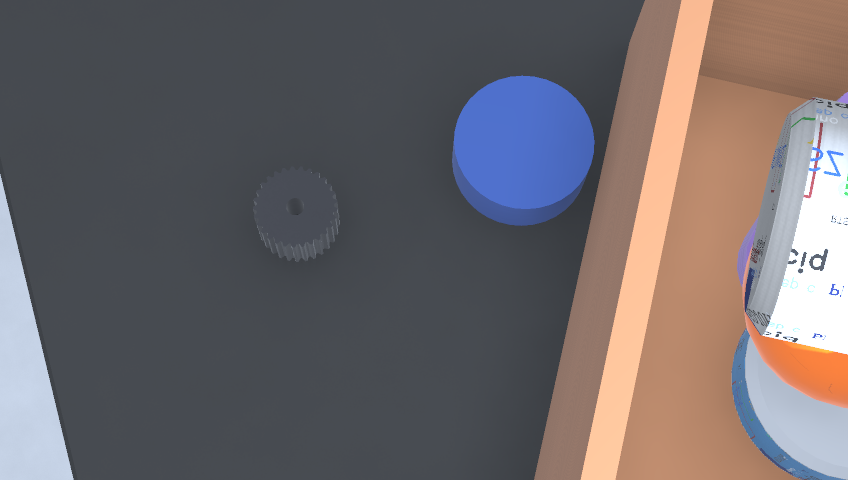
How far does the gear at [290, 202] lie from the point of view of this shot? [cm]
64.8 cm.
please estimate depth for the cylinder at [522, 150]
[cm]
65.0 cm.
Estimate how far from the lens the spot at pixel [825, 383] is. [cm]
52.8 cm.
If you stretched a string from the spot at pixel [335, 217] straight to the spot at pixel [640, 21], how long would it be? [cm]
14.9 cm.
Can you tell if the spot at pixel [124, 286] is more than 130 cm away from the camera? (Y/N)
N.
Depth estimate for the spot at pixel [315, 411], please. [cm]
64.6 cm.
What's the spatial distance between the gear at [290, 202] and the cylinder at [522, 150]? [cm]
9.9 cm.
